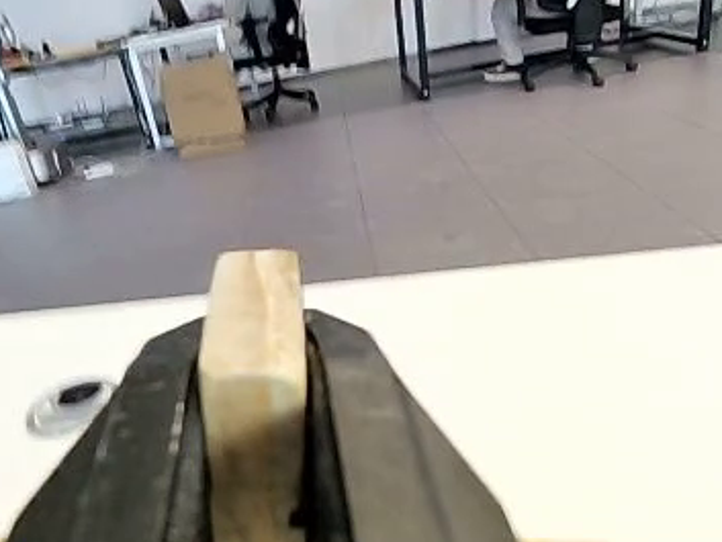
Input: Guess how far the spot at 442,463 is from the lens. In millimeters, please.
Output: 65
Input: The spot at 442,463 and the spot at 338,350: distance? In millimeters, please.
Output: 20
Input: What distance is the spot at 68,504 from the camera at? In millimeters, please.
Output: 57
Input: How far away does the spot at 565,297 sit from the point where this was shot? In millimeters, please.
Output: 384
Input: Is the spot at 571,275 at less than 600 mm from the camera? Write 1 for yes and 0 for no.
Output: 1
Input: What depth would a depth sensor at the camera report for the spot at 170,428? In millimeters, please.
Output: 65
